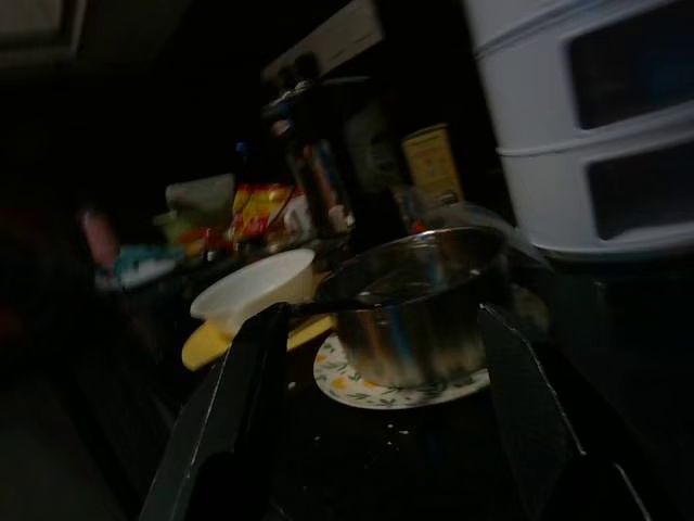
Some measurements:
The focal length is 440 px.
* **camera range to the spot at pixel x=68, y=62 (cm):** 103.3
* **the steel bowl seen at x=418, y=303 range from camera (cm):** 28.1
* **the spot at pixel x=601, y=259 distance from the steel bowl seen at x=418, y=303 (cm):** 21.4
